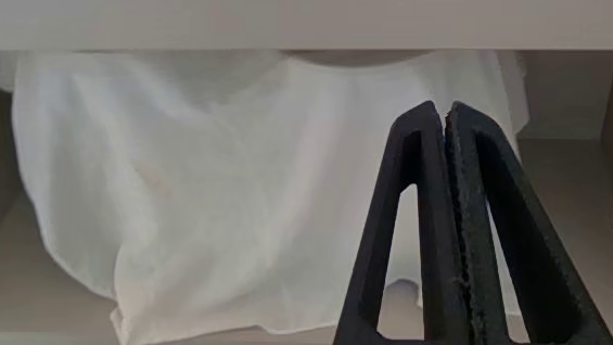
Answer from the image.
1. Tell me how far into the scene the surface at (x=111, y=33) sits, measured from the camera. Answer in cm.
52.0 centimetres.
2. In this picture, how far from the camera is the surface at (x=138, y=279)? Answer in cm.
81.3 centimetres.
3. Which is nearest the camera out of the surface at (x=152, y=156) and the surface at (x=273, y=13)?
The surface at (x=273, y=13).
